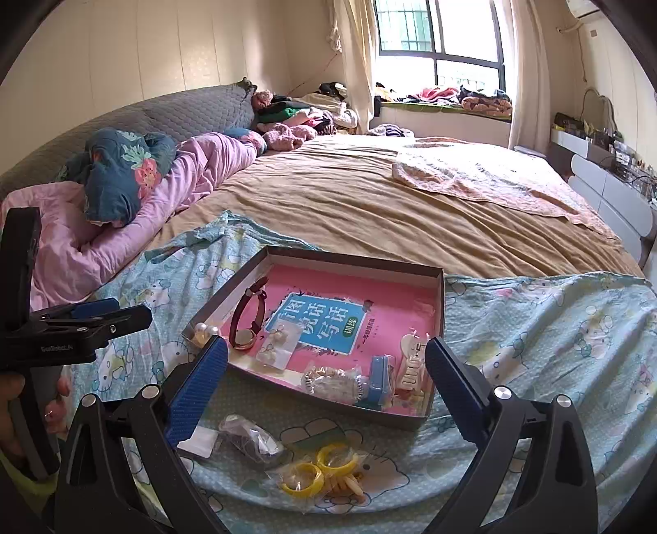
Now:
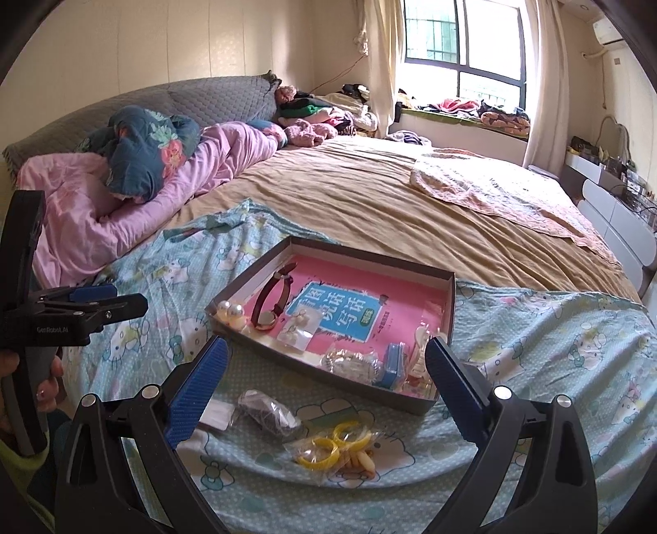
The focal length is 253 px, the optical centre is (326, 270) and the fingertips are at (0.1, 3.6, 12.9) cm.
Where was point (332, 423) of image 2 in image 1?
[317, 446]
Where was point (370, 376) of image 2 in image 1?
[354, 394]
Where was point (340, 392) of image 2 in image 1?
[324, 412]
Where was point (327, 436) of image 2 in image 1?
[311, 461]
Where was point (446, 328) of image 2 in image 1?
[436, 331]
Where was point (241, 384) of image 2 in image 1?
[223, 409]
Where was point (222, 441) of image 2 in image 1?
[208, 468]
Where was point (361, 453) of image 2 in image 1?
[348, 477]
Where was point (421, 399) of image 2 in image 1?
[410, 417]
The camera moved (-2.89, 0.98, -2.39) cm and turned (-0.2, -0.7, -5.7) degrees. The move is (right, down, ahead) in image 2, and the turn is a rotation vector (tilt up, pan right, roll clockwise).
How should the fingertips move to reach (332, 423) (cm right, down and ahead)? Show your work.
In image 1: (317, 446)
Lens distortion: too large to triangulate
Depth ≈ 22.6 cm
Right of the camera ≈ 0.6 cm
Down from the camera ≈ 15.8 cm
From the fingertips = (right, down, depth) - fingertips = (0.6, 15.8, 22.6) - (0.1, 3.6, 12.9) = (0.5, 12.2, 9.7) cm
Would closing now pinch that exact spot? no
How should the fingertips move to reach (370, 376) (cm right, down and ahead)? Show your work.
In image 1: (354, 394)
Lens distortion: too large to triangulate
Depth ≈ 25.3 cm
Right of the camera ≈ 4.7 cm
Down from the camera ≈ 11.5 cm
From the fingertips = (right, down, depth) - fingertips = (4.7, 11.5, 25.3) - (0.1, 3.6, 12.9) = (4.6, 7.9, 12.4) cm
Would closing now pinch that exact spot? no
